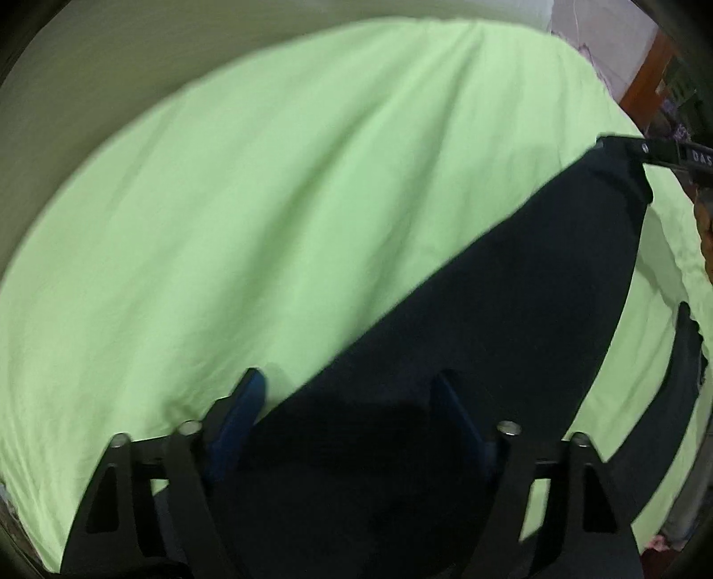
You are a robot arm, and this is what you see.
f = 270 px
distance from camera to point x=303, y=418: 4in
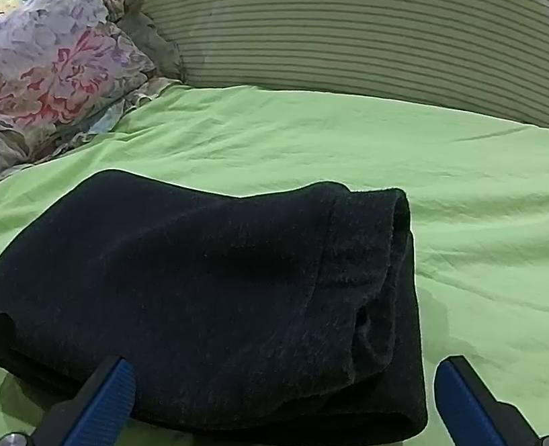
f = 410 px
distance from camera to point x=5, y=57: 16in
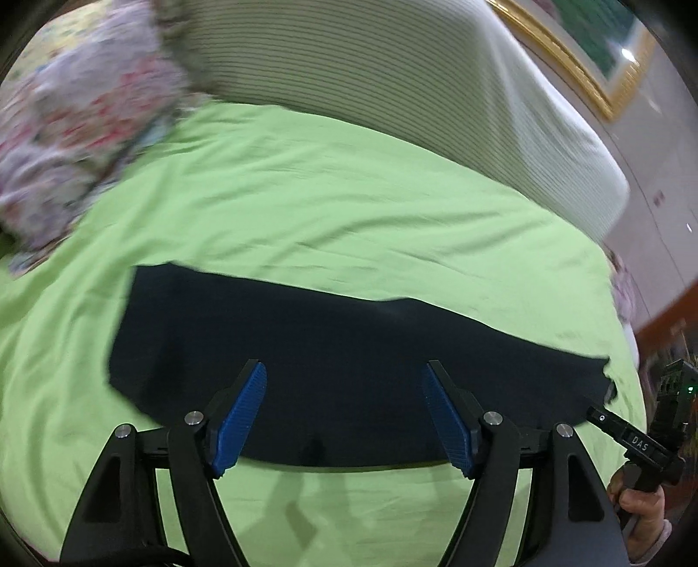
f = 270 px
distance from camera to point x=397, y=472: 8in
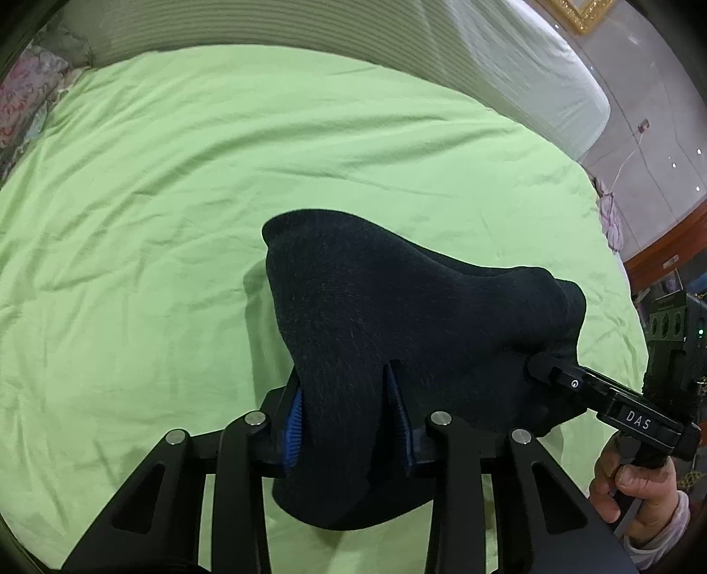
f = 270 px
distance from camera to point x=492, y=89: 15in
